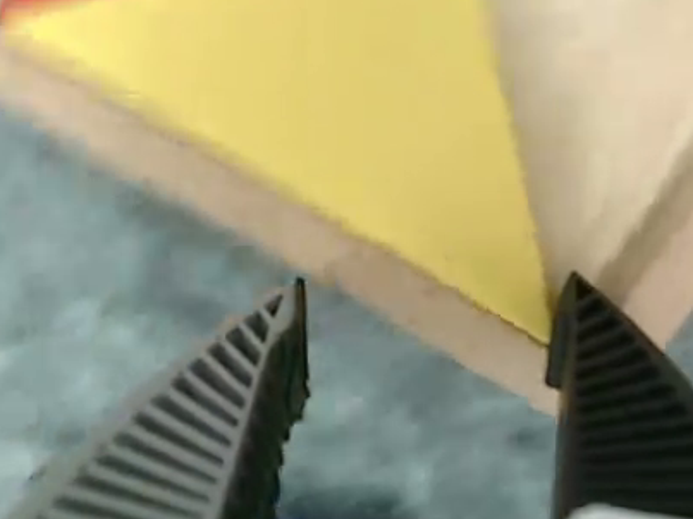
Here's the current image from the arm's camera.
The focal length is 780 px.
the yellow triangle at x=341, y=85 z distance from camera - 11.1 cm.
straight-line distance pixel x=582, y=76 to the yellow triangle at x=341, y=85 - 3.6 cm.
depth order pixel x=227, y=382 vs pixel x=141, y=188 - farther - Pixel x=141, y=188.
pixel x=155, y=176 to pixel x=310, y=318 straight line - 3.3 cm.
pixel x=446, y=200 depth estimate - 11.7 cm.
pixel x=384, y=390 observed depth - 13.0 cm.
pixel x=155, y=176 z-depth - 11.7 cm.
